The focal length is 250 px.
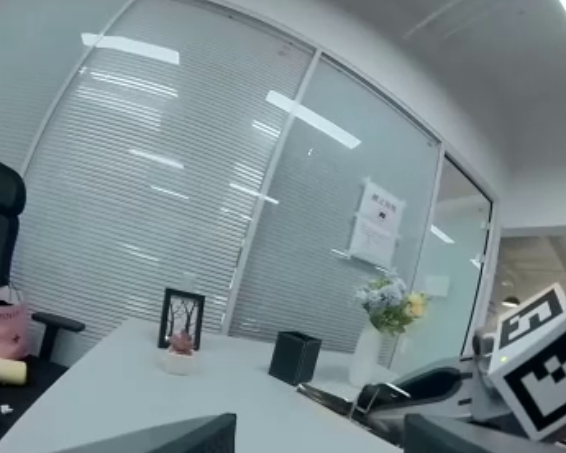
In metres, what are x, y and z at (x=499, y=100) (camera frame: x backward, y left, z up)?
(-2.041, -2.137, 1.490)

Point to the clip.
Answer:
[338,402]

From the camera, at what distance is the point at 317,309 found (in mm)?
1201

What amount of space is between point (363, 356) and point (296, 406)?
0.28 metres

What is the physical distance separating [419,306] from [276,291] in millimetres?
711

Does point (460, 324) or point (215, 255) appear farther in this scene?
point (460, 324)

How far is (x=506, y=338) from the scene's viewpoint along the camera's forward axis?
0.380 ft

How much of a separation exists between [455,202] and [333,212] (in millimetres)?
1223

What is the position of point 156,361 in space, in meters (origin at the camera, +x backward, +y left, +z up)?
(-0.456, 0.282, -0.271)

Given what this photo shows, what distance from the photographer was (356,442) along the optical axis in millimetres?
287

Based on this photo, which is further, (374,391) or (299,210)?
(299,210)

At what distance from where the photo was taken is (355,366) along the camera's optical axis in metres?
0.59

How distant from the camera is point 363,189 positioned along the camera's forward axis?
140.1 cm

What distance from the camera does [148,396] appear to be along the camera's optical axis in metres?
0.31

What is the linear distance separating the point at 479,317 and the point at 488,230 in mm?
838

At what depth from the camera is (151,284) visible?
986 millimetres

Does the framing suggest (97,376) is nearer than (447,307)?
Yes

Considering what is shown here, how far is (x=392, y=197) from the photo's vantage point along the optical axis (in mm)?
1467
